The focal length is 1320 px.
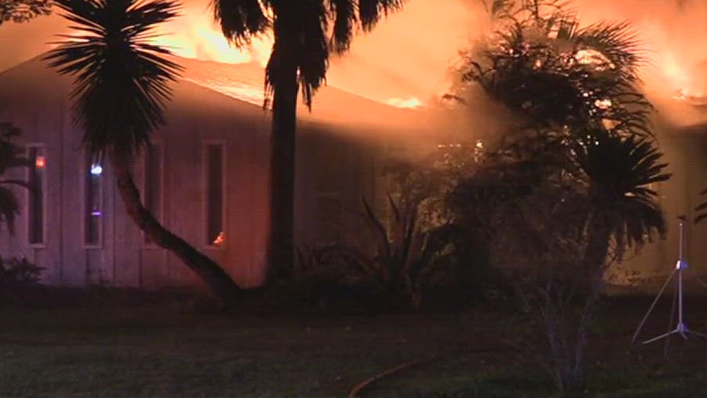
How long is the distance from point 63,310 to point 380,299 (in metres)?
5.03

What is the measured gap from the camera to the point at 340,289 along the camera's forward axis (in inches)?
712

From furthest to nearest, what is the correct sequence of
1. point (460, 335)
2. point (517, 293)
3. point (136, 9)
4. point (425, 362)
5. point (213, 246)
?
point (213, 246), point (136, 9), point (460, 335), point (425, 362), point (517, 293)

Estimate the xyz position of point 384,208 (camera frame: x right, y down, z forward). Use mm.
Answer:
(506, 153, 21835)

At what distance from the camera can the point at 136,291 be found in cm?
2286

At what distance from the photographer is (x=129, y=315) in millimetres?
18836

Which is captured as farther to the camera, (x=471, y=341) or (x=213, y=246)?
(x=213, y=246)

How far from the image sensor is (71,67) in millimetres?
17637

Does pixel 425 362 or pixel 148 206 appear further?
pixel 148 206

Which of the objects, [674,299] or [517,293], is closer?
[517,293]

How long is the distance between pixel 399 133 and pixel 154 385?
11.2 meters

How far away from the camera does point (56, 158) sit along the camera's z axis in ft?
80.4

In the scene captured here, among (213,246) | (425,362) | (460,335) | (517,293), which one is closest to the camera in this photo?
(517,293)

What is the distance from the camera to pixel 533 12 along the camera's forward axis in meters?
19.4

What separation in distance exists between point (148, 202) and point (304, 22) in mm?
6735

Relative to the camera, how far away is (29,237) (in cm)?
2465

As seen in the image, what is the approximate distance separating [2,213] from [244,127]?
4.84 metres

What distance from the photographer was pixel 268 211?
1887 cm

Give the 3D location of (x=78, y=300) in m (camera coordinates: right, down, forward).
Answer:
(-4.32, 1.59, 21.69)

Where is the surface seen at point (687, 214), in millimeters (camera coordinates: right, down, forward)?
(6280, 310, 24474)

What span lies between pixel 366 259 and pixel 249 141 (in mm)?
4999

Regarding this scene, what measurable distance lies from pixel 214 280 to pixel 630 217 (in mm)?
7035

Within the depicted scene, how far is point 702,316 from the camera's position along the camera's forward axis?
1559 cm
